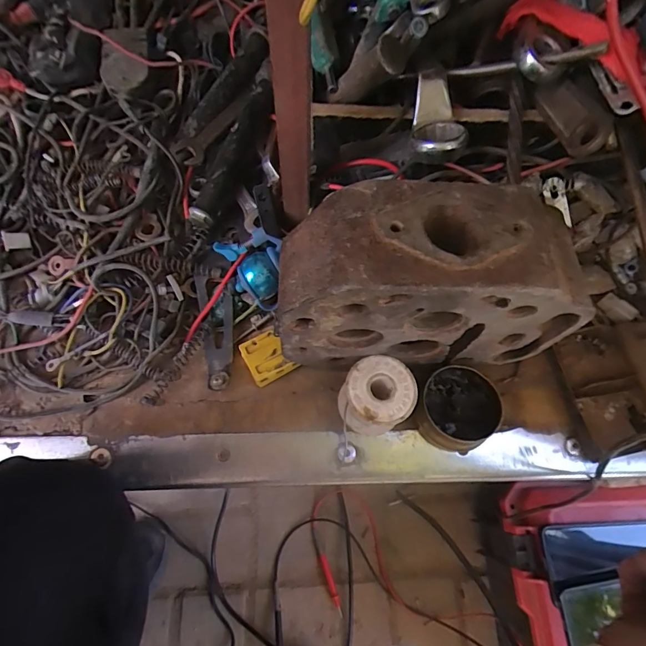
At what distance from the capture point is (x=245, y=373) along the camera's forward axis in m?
0.35

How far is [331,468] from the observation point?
33.9 cm

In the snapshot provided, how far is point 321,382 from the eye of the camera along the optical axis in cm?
35.8

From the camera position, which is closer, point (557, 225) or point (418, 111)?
point (557, 225)

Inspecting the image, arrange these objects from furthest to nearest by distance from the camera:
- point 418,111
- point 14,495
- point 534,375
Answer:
1. point 534,375
2. point 418,111
3. point 14,495

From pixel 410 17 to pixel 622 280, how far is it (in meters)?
0.31

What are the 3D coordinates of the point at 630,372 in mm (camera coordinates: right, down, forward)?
(273, 44, 356)

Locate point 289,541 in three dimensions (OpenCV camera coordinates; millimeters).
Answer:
(-49, 323, 593)

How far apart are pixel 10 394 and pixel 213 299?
0.610 feet

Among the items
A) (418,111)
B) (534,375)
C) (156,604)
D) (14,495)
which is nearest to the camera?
(14,495)

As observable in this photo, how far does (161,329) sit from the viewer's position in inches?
13.89

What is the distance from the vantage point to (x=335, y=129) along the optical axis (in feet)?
1.13

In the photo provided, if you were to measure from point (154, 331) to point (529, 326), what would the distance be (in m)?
0.30

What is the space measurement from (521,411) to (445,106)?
26.7 centimetres

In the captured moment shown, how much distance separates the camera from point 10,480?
261 mm

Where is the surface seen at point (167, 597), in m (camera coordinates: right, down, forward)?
(-0.216, 0.383, 0.559)

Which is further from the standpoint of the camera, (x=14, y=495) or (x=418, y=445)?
(x=418, y=445)

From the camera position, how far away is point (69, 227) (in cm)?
36.8

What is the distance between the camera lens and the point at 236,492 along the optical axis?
611mm

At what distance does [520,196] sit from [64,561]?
0.37m

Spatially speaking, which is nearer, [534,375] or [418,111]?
[418,111]

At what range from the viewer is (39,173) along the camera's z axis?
1.304 ft

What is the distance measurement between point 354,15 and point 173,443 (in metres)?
0.43
